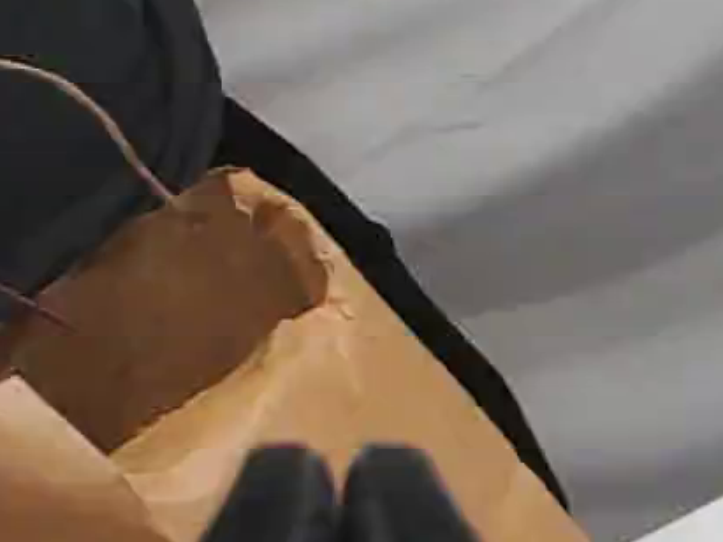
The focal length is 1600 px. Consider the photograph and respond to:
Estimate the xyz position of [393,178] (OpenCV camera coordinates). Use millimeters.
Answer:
(26, -76, 1313)

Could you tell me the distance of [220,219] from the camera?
0.520m

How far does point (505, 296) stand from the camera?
4.450 feet

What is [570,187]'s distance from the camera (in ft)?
4.196

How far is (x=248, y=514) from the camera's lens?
0.104 meters

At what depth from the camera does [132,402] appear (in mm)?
538

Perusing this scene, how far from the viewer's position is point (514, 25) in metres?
1.255

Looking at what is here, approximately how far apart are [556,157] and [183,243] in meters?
0.770

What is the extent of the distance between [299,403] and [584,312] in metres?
0.958

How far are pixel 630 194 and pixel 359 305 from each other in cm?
84.6

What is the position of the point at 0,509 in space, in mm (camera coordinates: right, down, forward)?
(-82, 54, 367)

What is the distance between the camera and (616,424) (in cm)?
138.4

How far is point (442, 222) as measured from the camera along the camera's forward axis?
1317mm

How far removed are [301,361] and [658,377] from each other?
96.6 cm

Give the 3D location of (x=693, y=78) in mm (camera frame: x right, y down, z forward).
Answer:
(252, -146, 1211)

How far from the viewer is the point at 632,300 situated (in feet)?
4.416

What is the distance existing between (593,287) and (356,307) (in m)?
0.909
